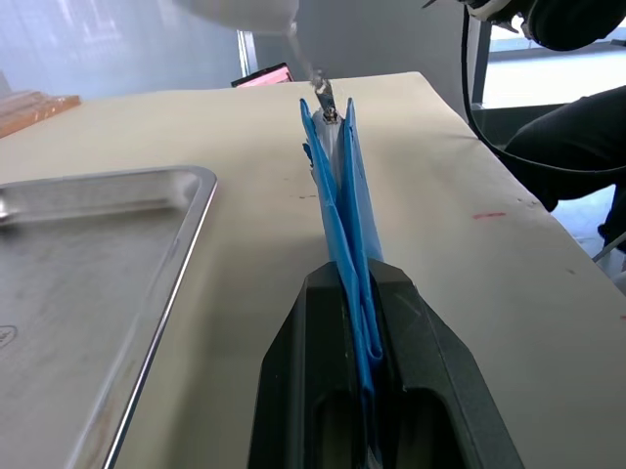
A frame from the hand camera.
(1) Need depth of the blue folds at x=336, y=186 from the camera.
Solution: That's 101 millimetres.
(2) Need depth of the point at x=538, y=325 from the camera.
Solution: That's 154 millimetres.
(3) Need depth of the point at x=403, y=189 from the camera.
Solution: That's 269 millimetres.
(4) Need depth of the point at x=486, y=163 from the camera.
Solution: That's 291 millimetres.
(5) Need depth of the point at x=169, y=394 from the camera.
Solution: That's 142 millimetres.
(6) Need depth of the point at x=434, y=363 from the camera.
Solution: That's 61 millimetres.
